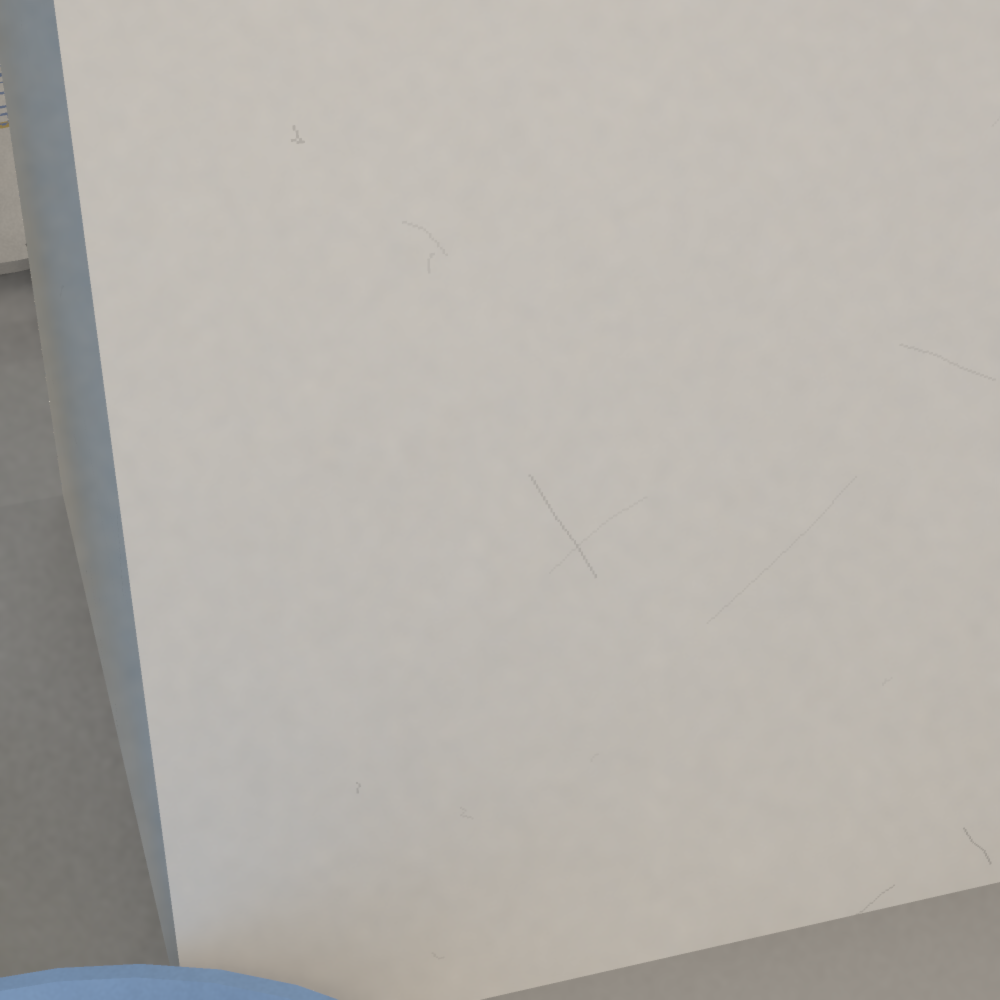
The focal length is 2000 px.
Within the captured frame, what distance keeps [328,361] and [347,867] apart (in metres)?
0.086

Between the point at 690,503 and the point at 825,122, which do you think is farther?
the point at 690,503

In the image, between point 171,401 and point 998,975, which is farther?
point 998,975

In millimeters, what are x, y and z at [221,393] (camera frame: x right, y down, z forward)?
(-37, -14, 267)

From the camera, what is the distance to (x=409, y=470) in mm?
280

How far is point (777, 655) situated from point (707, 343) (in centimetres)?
5.7

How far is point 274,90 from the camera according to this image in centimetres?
25.0

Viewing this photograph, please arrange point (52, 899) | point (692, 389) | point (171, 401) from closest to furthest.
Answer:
point (171, 401) < point (692, 389) < point (52, 899)

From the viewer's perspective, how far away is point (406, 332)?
0.887 ft

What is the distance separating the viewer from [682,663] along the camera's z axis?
0.310 meters

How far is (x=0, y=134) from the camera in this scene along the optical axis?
0.588 meters

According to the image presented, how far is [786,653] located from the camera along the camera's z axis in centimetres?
31.5

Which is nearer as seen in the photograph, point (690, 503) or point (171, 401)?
point (171, 401)

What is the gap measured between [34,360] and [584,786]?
0.960 ft

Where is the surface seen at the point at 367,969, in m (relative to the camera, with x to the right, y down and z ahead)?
(-0.021, 0.075, 0.320)

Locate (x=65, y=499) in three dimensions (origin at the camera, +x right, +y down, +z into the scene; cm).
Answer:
(-10.3, 0.0, 47.4)

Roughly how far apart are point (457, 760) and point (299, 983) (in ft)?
0.151

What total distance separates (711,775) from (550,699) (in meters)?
0.034

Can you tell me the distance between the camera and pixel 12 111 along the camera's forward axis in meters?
0.411

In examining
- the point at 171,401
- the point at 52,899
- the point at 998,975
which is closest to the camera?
the point at 171,401

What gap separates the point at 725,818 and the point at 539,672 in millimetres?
47

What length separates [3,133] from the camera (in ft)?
1.930

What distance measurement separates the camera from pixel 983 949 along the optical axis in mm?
338
